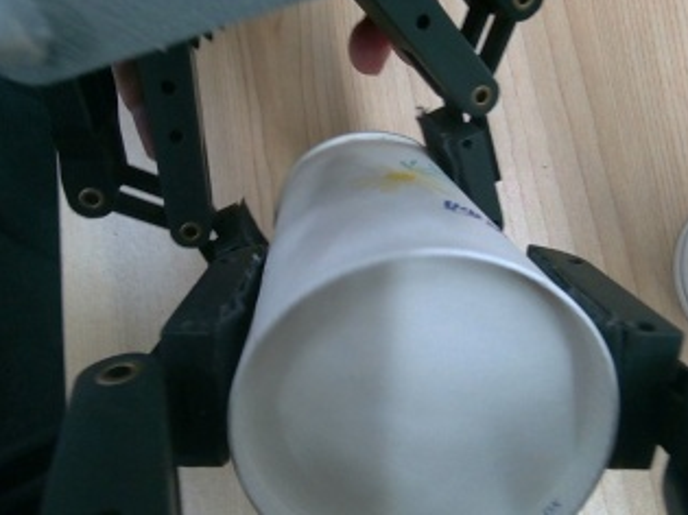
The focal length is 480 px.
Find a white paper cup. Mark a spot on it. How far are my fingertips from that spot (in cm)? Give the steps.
Where the fingertips would meet: pixel (390, 280), depth ≈ 11.2 cm
White paper cup: pixel (426, 387), depth ≈ 6.7 cm
Forward = object depth - fingertip depth = 6.7 - 11.2 = -4.5 cm
Right of the fingertips ≈ 0.2 cm
Down from the fingertips ≈ 1.3 cm
Distance = √(forward² + right² + down²) = √((-4.5)² + 0.2² + 1.3²) = 4.7 cm
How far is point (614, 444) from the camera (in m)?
0.07
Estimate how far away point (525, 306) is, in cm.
6.4
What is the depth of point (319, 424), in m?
0.07
